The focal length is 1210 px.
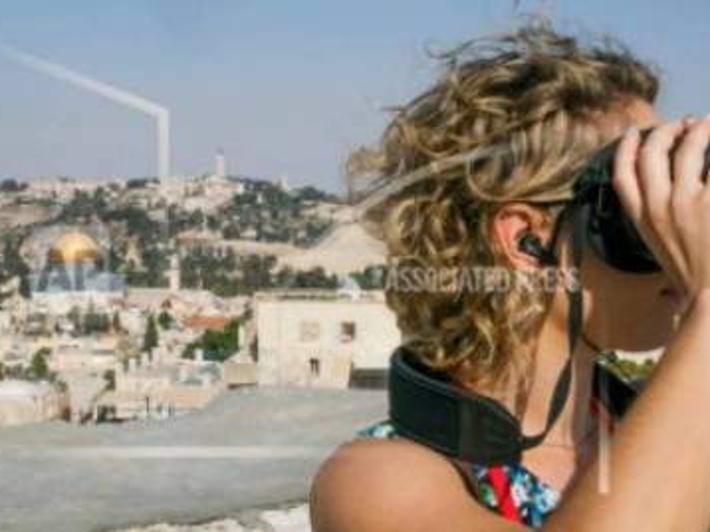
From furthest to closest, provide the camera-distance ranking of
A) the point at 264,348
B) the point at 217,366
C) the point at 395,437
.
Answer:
1. the point at 217,366
2. the point at 264,348
3. the point at 395,437

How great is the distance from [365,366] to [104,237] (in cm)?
58

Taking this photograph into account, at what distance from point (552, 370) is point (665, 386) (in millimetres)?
292

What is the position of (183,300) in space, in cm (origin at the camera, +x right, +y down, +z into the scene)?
(-32, 6, 226)

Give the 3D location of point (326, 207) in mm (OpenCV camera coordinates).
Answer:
(-36, -73, 1504)

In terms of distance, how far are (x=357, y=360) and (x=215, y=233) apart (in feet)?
1.62

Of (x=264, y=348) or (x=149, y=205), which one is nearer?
(x=149, y=205)

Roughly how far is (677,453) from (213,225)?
49.0 inches

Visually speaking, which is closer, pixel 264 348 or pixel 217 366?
pixel 264 348

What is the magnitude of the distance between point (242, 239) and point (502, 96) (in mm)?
1028

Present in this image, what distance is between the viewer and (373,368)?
2311mm

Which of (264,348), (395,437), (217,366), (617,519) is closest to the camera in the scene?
(617,519)

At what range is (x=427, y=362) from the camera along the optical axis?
1055mm

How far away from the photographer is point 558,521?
757 millimetres

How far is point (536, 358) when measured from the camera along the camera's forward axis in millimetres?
1074

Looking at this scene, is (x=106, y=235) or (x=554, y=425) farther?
(x=106, y=235)

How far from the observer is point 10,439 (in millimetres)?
2006

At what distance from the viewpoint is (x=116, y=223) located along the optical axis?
6.44 feet

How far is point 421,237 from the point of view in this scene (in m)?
1.04

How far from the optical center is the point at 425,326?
41.7 inches

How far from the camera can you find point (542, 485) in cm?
102

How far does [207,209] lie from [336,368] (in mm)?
688

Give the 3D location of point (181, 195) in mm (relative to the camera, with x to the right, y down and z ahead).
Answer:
(-252, -102, 1754)
